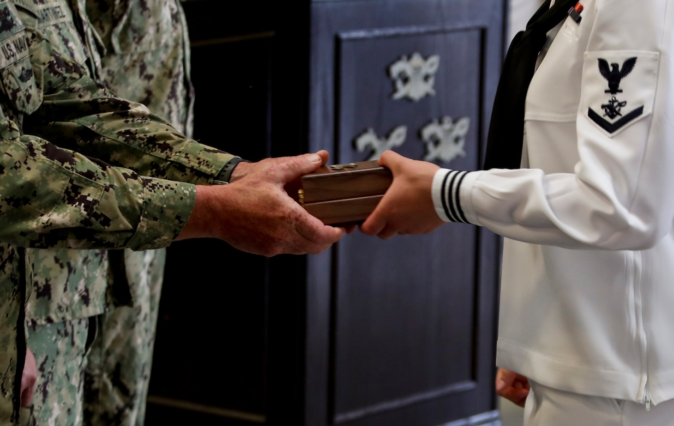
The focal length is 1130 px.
Is the eagle rank insignia patch seen at column 619, row 88's width under 0.06 m?
Answer:
No
How far from the camera would you say the white uniform cuff seen at column 453, row 195 is, in m? Just the number.
Answer:
1.41
What depth does the camera see the wooden box seen at column 344, row 191 at, in m? Just the number.
Answer:
1.53
how far away is the eagle rank insignia patch seen at column 619, row 88 from the camera in this shot
(in m) Just the number.
Answer:
1.31
